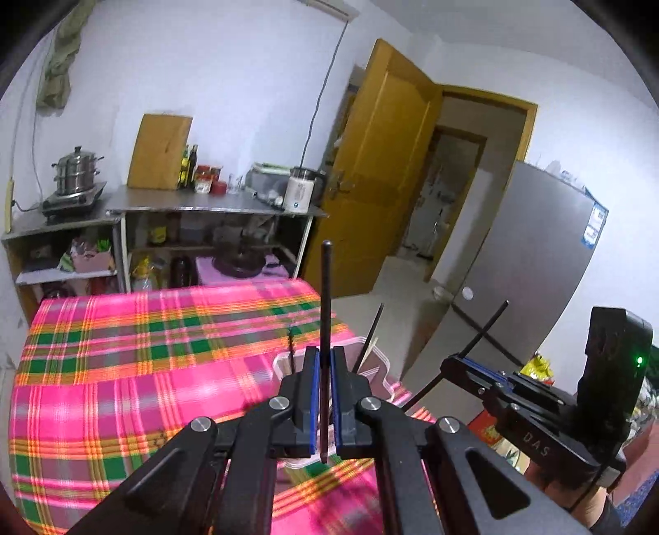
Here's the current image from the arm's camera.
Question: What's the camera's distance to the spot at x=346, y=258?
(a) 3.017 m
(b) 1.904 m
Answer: b

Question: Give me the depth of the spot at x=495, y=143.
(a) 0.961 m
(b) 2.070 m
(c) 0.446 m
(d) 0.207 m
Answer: b

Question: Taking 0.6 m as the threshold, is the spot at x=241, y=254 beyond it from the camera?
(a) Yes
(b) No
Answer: a

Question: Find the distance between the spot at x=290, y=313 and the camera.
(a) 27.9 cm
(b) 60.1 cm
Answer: b

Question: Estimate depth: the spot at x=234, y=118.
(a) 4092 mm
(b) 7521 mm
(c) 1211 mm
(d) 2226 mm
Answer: c

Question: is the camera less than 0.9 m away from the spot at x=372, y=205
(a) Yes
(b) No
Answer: b

